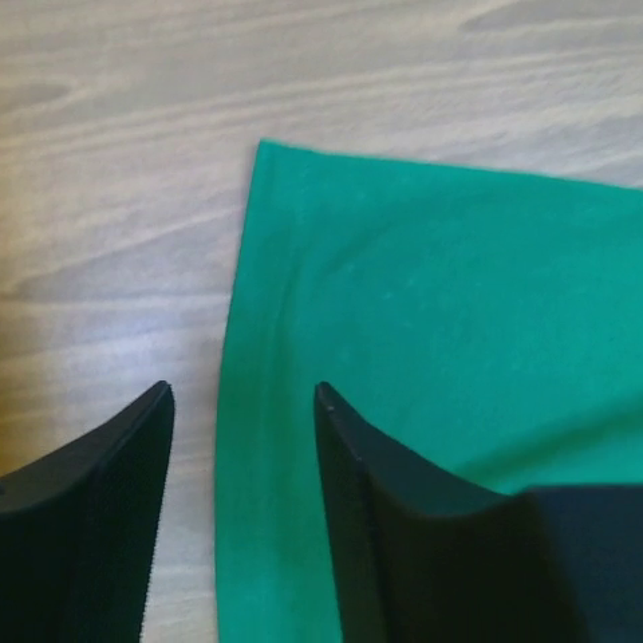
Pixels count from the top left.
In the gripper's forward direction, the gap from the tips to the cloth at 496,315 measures 0.046 m.
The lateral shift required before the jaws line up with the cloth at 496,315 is 0.093 m right.
